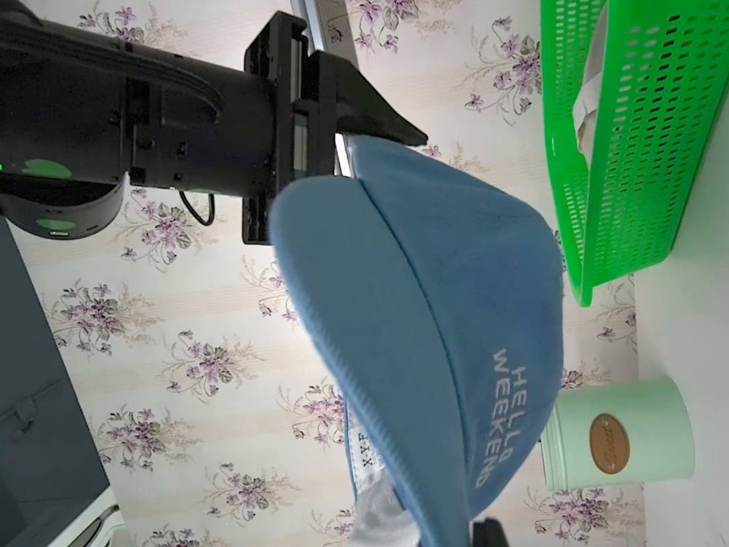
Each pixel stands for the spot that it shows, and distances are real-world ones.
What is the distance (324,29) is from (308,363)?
468mm

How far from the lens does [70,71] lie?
0.656 feet

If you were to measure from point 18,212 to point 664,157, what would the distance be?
0.386 meters

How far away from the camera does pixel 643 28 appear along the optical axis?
0.233 meters

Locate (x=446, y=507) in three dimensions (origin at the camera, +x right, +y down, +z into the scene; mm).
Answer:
(14, 36, 73)

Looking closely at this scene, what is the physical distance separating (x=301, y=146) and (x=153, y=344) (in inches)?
28.14

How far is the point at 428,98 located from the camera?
626mm

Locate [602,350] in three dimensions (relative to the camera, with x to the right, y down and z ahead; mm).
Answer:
(362, 110, 632)

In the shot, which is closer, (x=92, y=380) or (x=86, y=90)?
(x=86, y=90)

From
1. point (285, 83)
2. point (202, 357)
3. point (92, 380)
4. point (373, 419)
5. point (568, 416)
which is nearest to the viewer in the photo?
point (373, 419)

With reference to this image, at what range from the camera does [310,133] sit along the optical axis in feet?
0.760

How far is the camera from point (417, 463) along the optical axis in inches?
2.89

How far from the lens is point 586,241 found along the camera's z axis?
0.358m

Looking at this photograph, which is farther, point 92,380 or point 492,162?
point 92,380

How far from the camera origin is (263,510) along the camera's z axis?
34.76 inches

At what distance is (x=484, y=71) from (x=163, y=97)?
1.607 feet

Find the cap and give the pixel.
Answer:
(436, 302)

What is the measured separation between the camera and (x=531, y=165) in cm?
60.3
